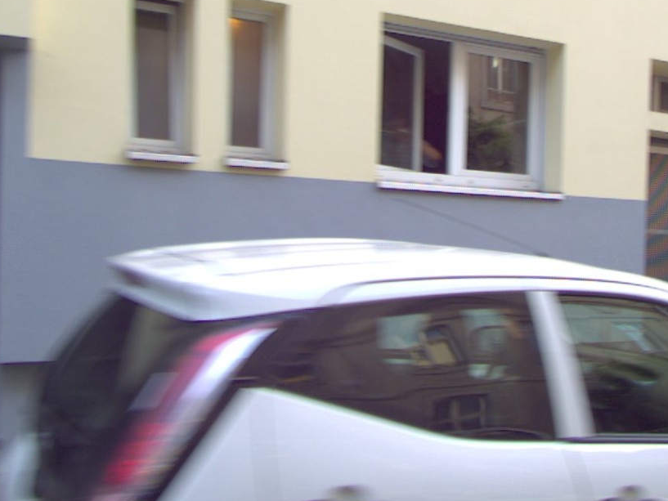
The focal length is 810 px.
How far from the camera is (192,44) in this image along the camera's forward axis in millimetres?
5118

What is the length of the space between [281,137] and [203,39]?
78 cm

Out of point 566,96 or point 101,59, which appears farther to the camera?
point 566,96

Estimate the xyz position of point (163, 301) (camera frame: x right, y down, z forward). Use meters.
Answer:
(-0.42, 0.12, 2.02)

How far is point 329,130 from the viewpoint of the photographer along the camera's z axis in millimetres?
5513

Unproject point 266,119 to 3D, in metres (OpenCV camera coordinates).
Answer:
(-0.46, -0.87, 5.56)

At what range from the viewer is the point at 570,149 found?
21.0ft

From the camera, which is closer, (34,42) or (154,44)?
(34,42)

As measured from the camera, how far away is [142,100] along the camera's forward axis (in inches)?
231

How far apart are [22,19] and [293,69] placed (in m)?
1.69

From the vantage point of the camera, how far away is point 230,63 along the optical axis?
5.47 m

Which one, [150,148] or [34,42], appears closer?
[34,42]

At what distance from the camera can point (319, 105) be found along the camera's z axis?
5.49 meters

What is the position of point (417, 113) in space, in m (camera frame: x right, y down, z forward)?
(0.68, -1.08, 6.54)

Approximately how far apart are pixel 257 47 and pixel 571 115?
101 inches

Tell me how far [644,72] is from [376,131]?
2554mm

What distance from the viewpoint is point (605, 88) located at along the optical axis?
21.4 feet

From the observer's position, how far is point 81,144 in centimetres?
485

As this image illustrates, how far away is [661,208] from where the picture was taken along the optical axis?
7.29m

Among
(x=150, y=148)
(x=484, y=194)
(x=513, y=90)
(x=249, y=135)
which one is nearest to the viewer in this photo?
(x=150, y=148)

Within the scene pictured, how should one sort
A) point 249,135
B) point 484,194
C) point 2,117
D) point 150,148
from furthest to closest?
point 484,194
point 249,135
point 150,148
point 2,117

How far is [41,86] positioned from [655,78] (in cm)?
543

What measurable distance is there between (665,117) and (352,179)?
3.04 metres
